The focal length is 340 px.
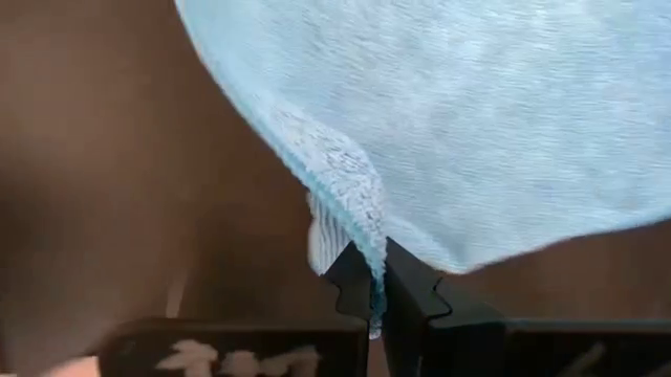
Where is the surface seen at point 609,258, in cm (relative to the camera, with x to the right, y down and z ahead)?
(12.6, 3.1, 15.5)

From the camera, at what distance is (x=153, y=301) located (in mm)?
183

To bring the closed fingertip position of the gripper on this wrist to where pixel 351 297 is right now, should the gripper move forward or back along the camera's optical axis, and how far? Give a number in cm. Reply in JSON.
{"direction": "back", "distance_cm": 4.5}

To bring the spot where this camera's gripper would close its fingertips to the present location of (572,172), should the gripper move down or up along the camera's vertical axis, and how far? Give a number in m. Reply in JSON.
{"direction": "up", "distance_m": 0.027}

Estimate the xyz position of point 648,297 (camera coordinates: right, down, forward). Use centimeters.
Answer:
(14.1, 4.9, 15.3)

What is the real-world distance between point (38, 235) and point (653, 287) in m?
0.318

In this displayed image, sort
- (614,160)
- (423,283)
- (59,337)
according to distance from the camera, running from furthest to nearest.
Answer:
(59,337) → (614,160) → (423,283)

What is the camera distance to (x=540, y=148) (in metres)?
0.155

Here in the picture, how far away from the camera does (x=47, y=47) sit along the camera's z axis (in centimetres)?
18.5

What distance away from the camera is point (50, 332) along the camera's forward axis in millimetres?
194

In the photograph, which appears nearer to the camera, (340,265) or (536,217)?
(340,265)

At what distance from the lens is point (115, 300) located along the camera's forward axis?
18.7cm

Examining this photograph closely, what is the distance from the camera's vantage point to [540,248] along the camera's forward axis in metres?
0.160

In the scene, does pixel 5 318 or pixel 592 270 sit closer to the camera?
pixel 592 270

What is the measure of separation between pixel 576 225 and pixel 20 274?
30.0cm

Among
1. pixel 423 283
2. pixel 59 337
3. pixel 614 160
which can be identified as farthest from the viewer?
pixel 59 337

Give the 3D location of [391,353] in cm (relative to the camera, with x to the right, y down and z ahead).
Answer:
(1.3, 3.9, 8.1)

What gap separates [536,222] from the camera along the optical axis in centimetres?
15.8

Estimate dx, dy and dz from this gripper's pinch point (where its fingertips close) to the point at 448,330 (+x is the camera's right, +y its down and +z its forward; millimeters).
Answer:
(6, 2, -59)

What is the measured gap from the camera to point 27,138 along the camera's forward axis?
19.0 centimetres

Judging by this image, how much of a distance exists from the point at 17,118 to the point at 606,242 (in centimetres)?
31.5

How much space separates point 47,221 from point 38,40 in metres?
0.101

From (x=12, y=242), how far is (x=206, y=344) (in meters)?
0.239

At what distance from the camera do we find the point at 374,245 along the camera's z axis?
0.094 m

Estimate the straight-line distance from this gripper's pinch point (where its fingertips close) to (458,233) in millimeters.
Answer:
70

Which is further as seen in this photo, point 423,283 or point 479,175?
point 479,175

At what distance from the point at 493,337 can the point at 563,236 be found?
5.84 inches
